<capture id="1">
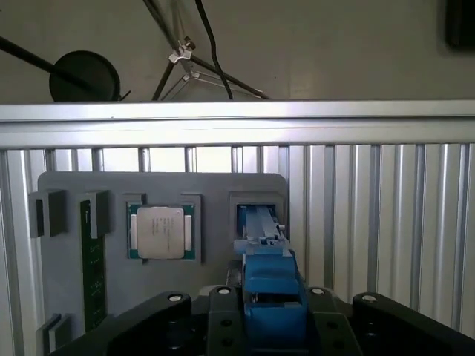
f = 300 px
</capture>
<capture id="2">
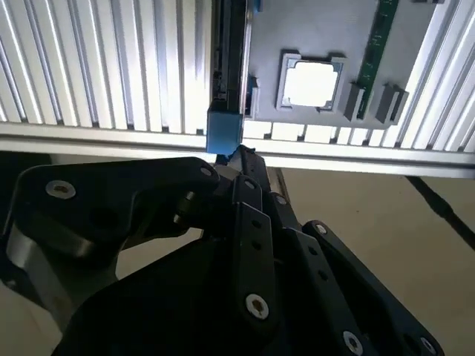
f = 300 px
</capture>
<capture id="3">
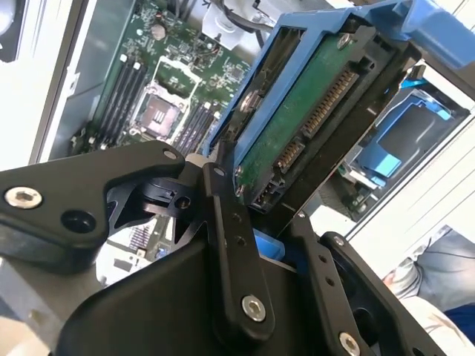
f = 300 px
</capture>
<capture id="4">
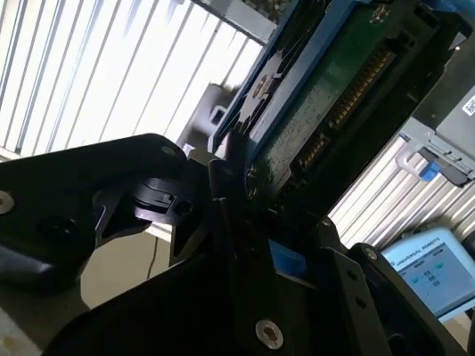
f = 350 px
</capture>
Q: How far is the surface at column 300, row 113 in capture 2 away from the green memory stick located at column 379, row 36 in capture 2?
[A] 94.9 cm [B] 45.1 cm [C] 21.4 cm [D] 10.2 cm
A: D
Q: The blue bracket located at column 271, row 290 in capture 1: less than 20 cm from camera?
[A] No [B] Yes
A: B
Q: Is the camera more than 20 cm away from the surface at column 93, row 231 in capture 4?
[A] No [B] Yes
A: A
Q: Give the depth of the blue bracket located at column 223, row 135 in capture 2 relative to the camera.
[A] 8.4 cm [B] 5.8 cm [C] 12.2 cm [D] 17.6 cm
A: D
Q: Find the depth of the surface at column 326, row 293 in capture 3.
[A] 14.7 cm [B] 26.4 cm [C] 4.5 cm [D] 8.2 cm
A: D
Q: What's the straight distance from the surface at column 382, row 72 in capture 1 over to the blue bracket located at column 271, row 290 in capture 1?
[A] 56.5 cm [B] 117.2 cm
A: B
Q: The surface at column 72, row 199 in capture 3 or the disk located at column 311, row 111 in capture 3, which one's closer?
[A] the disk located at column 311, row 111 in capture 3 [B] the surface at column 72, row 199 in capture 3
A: B
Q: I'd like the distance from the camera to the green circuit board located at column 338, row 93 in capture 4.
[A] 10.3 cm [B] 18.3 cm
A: A
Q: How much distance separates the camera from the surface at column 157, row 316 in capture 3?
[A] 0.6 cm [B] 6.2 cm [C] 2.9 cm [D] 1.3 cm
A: B
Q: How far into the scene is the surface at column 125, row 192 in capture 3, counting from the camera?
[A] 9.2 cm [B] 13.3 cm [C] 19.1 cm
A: A
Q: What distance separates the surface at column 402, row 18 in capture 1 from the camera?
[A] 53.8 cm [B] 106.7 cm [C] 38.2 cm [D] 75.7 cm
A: B
